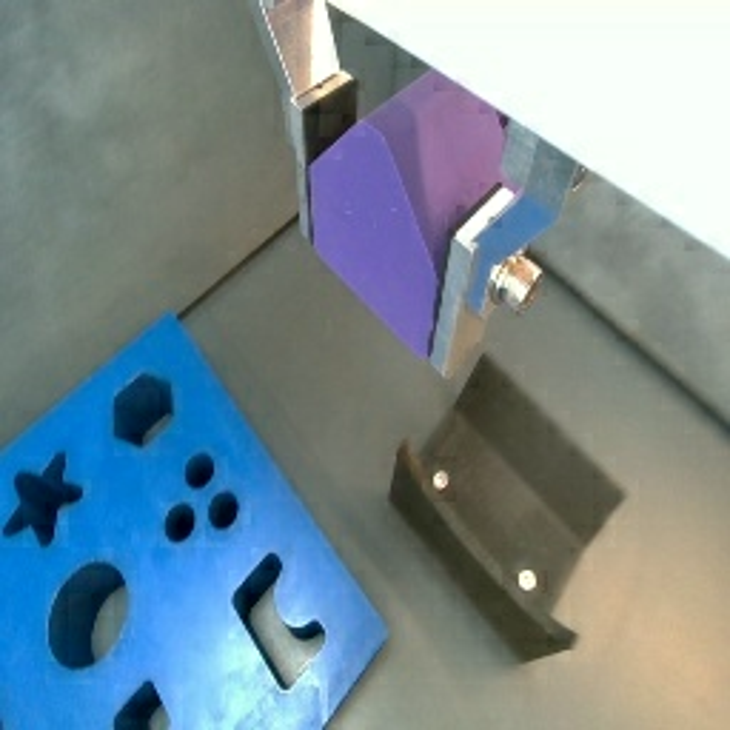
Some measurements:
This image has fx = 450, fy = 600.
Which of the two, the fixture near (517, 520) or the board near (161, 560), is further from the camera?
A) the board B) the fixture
B
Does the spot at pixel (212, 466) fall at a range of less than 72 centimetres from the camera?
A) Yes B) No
A
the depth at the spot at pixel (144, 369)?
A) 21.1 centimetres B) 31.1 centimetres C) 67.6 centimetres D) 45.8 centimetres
B
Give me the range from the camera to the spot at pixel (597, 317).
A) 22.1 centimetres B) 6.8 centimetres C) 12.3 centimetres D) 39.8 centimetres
D
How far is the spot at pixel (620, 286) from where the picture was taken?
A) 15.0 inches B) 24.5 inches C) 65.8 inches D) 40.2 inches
A
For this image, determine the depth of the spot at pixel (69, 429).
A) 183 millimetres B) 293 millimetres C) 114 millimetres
B
